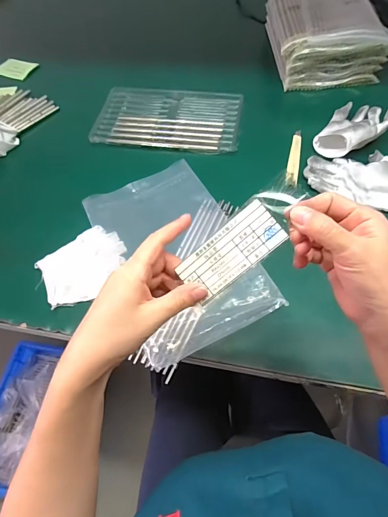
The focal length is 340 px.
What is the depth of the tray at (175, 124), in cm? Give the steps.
Edges: (98, 114), (238, 125)
Physical size across the line of sight ≈ 27.6 cm
Size in pixels = √((238 - 98)² + (125 - 114)²) = 140 px
Distance = focal length · physical size / size in pixels = 340 · 27.6 / 140 = 67.0 cm
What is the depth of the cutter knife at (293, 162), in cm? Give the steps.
Edges: (297, 130), (290, 185)
Physical size across the line of sight ≈ 9.7 cm
Size in pixels = √((297 - 290)² + (185 - 130)²) = 55 px
Distance = focal length · physical size / size in pixels = 340 · 9.7 / 55 = 60.0 cm
